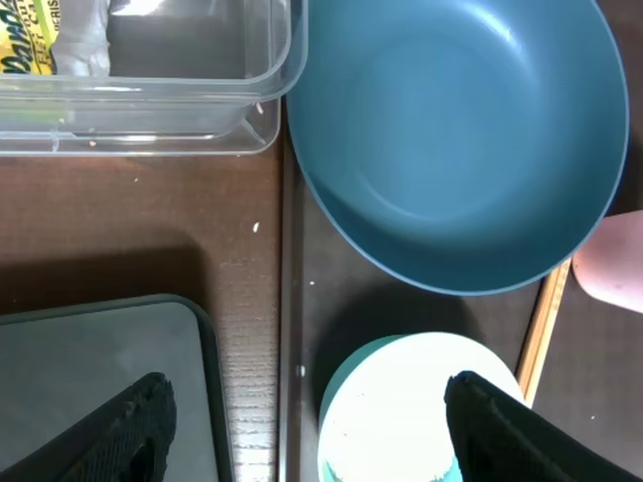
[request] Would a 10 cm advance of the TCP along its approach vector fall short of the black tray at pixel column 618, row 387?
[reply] Yes
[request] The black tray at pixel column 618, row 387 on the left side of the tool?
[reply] No
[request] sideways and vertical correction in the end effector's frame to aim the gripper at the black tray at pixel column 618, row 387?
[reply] Right by 22.5 cm / down by 15.9 cm
